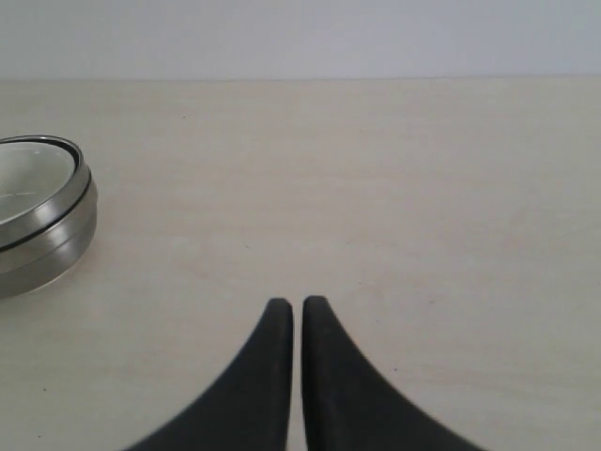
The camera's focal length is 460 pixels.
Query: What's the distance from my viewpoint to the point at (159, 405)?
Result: Maybe 282 millimetres.
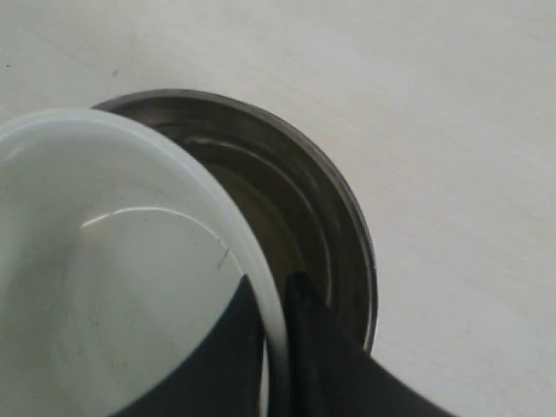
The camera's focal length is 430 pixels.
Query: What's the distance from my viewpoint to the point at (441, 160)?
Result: Maybe 207 millimetres.
